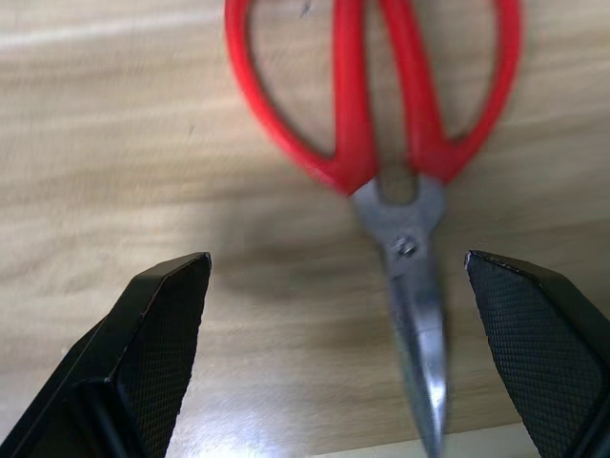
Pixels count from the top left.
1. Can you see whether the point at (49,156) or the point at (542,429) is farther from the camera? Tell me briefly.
That would be the point at (49,156).
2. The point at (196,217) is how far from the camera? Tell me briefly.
It's roughly 119 millimeters from the lens.
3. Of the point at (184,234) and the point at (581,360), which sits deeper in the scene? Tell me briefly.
The farther one is the point at (184,234).
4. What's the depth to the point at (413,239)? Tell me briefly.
Approximately 112 millimeters.
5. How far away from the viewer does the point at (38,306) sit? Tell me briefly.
Around 121 millimeters.
